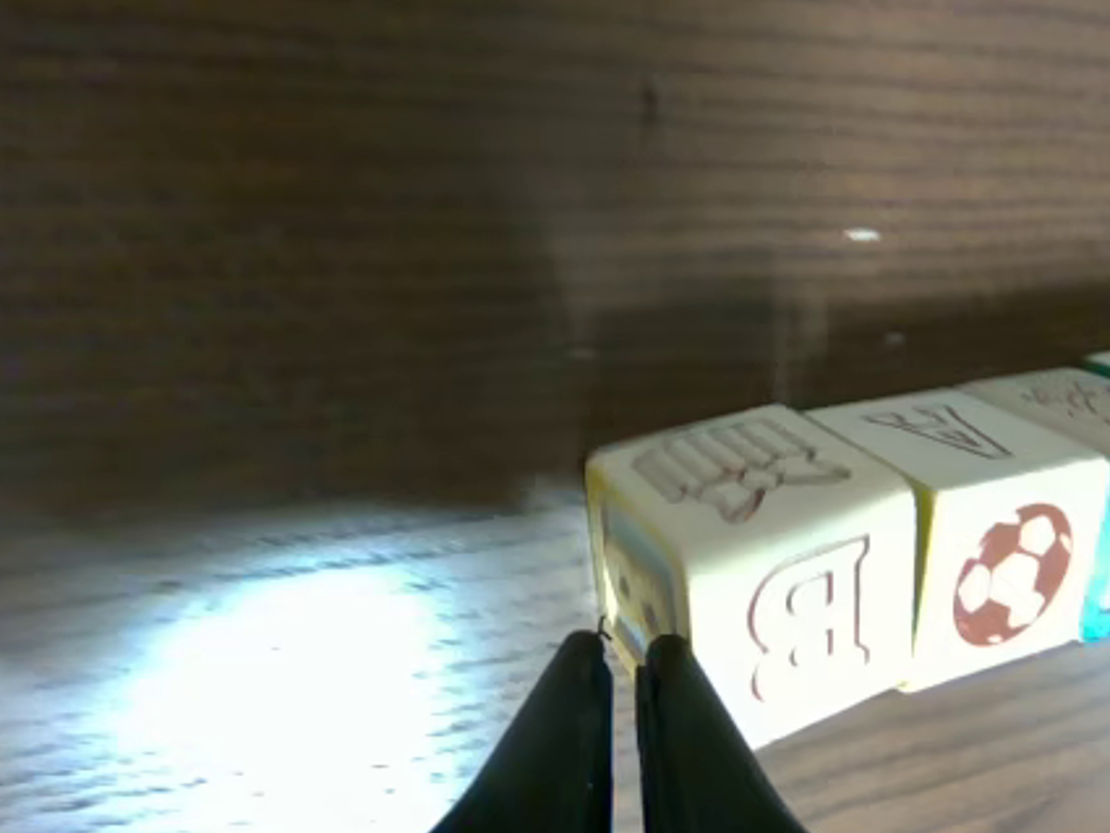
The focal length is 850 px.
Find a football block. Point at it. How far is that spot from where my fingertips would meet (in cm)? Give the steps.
Where the fingertips would meet: pixel (615, 678), depth ≈ 9.5 cm
Football block: pixel (1012, 481), depth ≈ 10.5 cm
Forward = object depth - fingertip depth = 10.5 - 9.5 = 1.0 cm
Right of the fingertips ≈ 4.9 cm
Down from the fingertips ≈ -2.1 cm
Straight-line distance = √(forward² + right² + down²) = √(1.0² + 4.9² + (-2.1)²) = 5.4 cm
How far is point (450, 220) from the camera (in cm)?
9.8
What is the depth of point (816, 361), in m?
0.126
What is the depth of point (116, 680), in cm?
9.7
